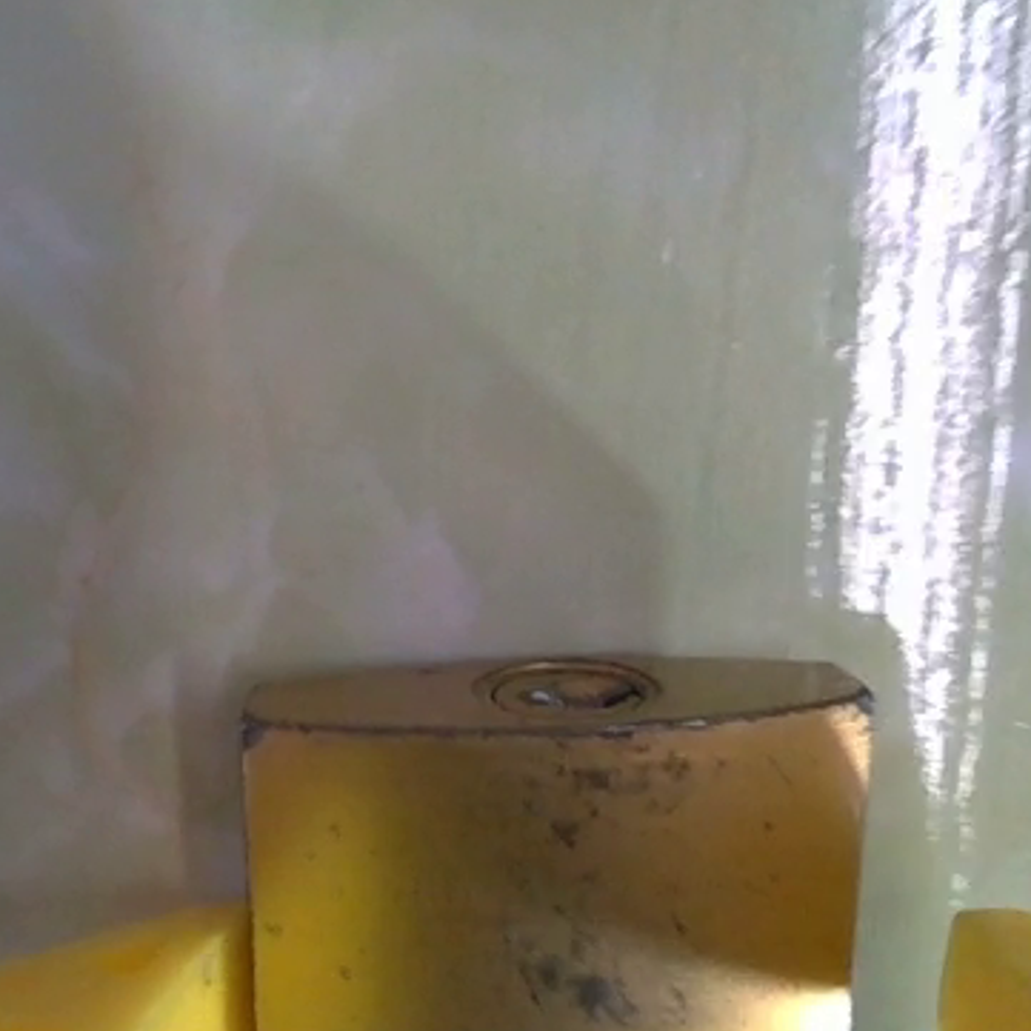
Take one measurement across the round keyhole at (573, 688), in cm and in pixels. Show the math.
Physical size ≈ 1.3 cm
Edge pixels: (489, 688), (658, 688)
Size in pixels = 658 - 489 = 169 px
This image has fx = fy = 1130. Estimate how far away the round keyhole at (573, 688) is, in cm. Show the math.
Depth = focal length × physical size / size in pixels = 1130 × 1.3 / 169 = 8.7 cm
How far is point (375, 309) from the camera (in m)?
0.088
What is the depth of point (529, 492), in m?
0.093
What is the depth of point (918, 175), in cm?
9.3
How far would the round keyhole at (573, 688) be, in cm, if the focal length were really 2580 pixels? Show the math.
Depth = focal length × physical size / size in pixels = 2580 × 1.3 / 169 = 19.8 cm
